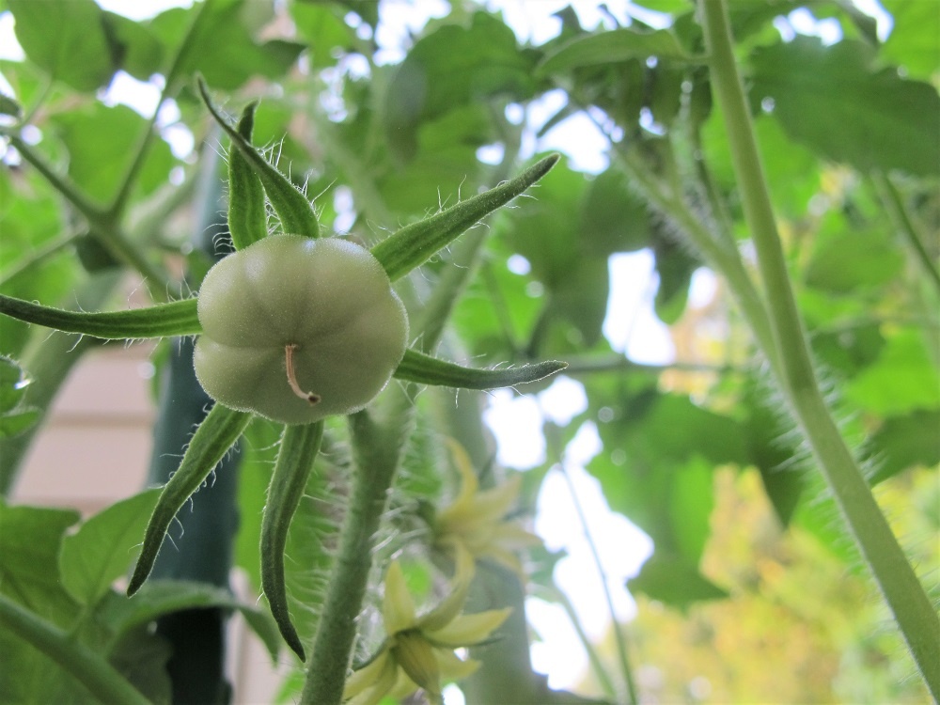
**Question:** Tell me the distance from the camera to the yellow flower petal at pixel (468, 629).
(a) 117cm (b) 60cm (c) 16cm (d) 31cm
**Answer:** c

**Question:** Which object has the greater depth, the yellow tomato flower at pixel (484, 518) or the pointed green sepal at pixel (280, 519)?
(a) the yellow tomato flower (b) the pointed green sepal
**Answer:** a

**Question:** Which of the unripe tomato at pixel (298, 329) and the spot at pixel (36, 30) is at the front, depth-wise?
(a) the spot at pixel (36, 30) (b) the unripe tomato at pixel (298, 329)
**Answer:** b

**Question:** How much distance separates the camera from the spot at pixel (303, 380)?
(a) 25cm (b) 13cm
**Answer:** b

